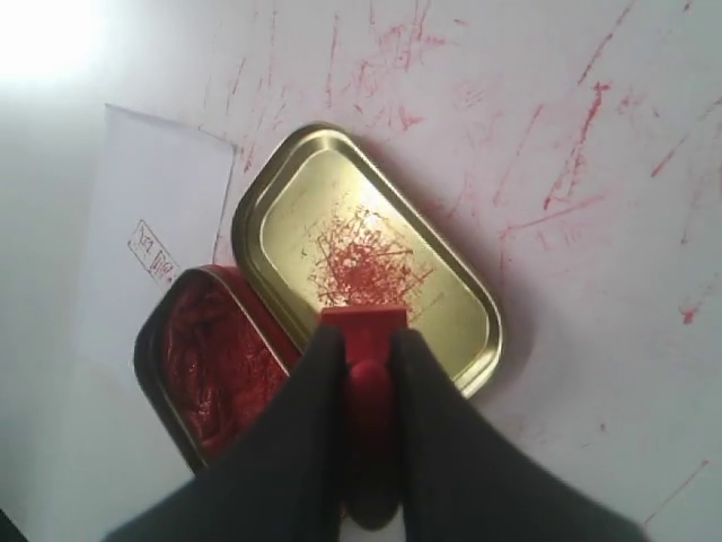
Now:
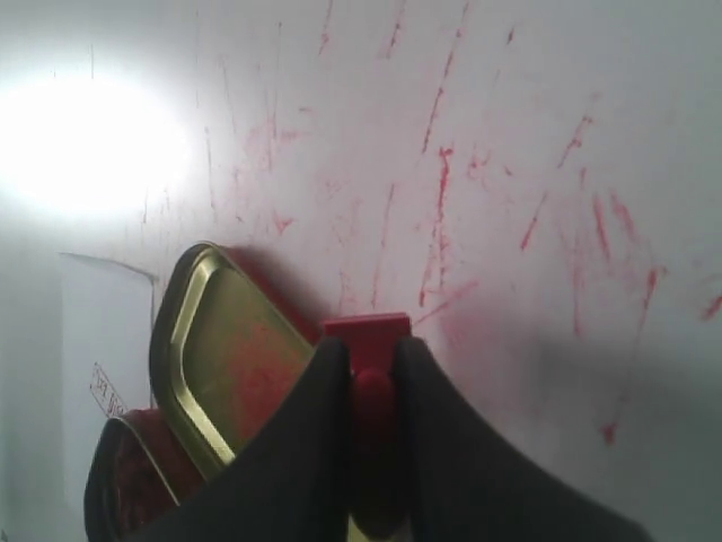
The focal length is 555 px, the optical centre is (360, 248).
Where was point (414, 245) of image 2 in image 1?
[550, 159]
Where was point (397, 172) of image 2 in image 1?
[547, 95]
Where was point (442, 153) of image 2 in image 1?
[598, 87]
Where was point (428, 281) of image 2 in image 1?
[556, 190]
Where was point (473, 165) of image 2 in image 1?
[625, 102]
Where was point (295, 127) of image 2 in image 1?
[443, 34]
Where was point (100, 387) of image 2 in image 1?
[144, 244]
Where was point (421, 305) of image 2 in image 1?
[544, 208]
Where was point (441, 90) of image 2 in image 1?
[610, 36]
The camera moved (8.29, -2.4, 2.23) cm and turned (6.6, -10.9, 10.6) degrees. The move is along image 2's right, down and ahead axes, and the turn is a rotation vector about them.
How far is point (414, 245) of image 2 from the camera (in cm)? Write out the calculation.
In image 1: (550, 159)
Lens distortion: small
Without the rotation = (550, 159) rotated by (-6.6, 10.9, -10.6) degrees = (657, 173)
Shift in x = 657 - 414 = 243 px
Pixels from centre = 657 - 360 = 297 px
Depth = (focal length * move right - pixels from centre * move ahead) / shift = (555 * 8.29 - 297 * 2.23) / 243 = (4600.95 - 662.31) / 243 = 3938.64 / 243 = 16.2 cm
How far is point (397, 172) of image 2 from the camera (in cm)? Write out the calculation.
In image 1: (547, 95)
Lens distortion: small
Without the rotation = (547, 95) rotated by (-6.6, 10.9, -10.6) degrees = (638, 109)
Shift in x = 638 - 397 = 241 px
Pixels from centre = 638 - 360 = 278 px
Depth = (focal length * move right - pixels from centre * move ahead) / shift = (555 * 8.29 - 278 * 2.23) / 241 = (4600.95 - 619.94) / 241 = 3981.01 / 241 = 16.5 cm
